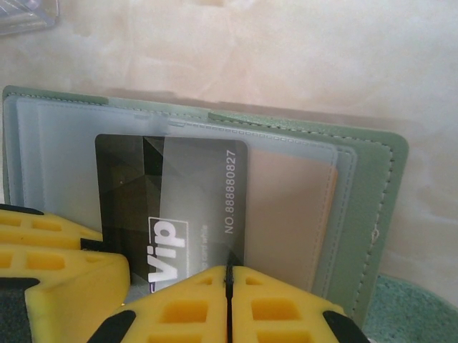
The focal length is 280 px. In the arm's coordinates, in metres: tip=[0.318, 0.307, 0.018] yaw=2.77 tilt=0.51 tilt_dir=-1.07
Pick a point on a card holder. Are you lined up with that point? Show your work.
Card holder: pixel (371, 186)
Where the gripper would land: (231, 280)
Offset right in the picture ~ 0.040 m
Offset up in the picture ~ 0.034 m
Picture right, in the arm's axes = (cos(yaw), sin(yaw)) = (cos(2.77), sin(2.77)) = (-0.932, 0.363)
Picture up, in the arm's axes = (-sin(yaw), cos(yaw)) = (-0.363, -0.932)
Move = offset right * picture right + offset up * picture up = 0.040 * (-0.932, 0.363) + 0.034 * (-0.363, -0.932) = (-0.050, -0.017) m
New position = tip + move = (0.318, 0.307) + (-0.050, -0.017) = (0.268, 0.290) m
Length of the move = sqrt((-0.050)**2 + (-0.017)**2) = 0.053 m
Lined up (within 0.02 m)? 0.053 >= 0.02, so no
